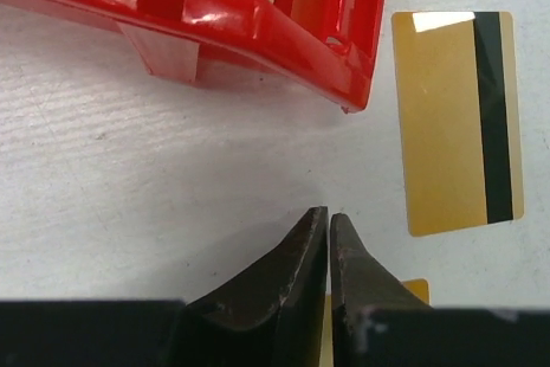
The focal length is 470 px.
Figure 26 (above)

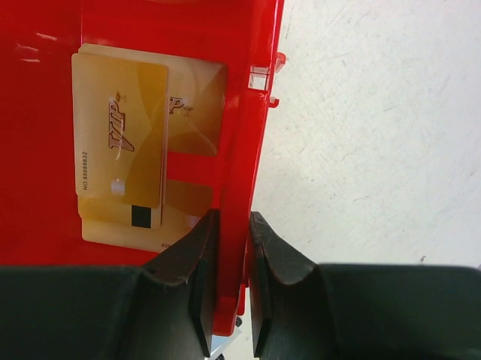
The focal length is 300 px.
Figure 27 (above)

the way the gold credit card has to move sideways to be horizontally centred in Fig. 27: right.
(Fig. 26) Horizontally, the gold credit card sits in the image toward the right.
